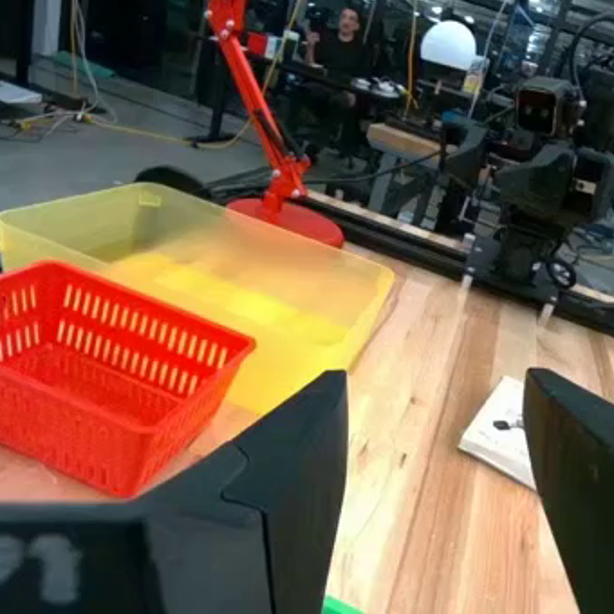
Q1. What is the distance that the fingertips are from the red basket seen at (62, 363), in inches? Roughly is fine. Tell me briefly.
A1. Around 13 in to the red basket seen at (62, 363).

